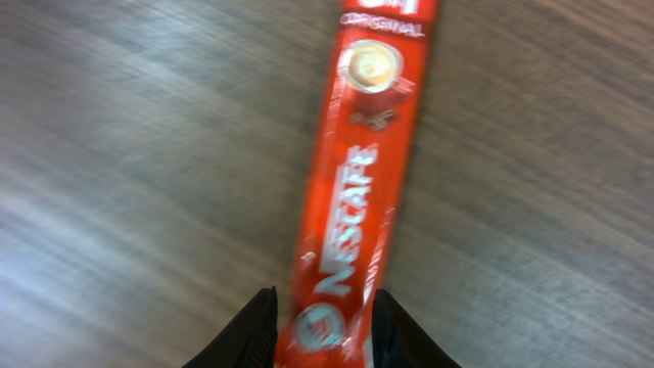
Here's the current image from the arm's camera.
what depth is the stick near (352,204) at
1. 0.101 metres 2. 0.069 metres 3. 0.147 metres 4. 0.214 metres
1.
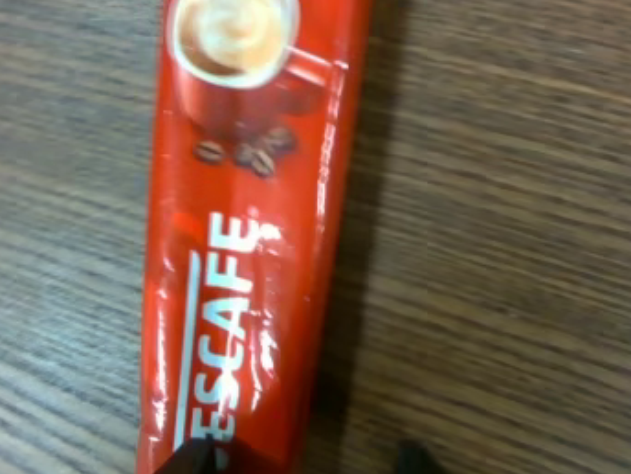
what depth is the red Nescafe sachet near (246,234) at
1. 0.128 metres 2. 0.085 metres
2.
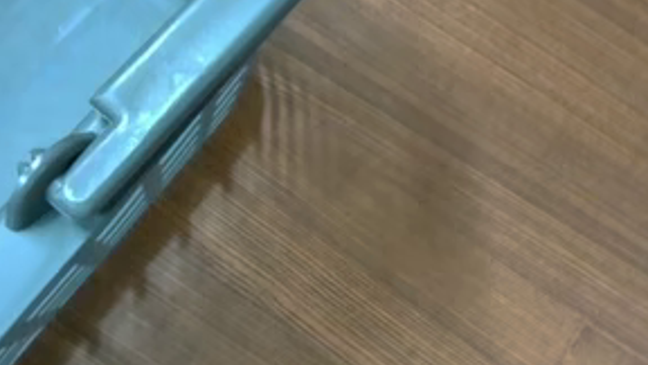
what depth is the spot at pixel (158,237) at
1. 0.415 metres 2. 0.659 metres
1.
